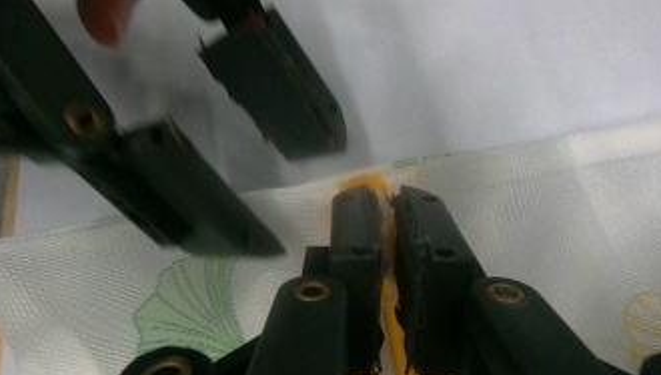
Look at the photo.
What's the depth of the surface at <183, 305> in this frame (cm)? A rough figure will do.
That's 13 centimetres.
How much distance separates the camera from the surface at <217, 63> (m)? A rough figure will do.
Roughly 0.12 metres from the viewpoint.
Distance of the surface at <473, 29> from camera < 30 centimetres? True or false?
true
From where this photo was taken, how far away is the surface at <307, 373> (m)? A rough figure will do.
Approximately 0.05 metres.
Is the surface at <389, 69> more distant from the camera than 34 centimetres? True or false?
false
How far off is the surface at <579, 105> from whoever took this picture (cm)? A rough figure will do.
Approximately 15 centimetres.
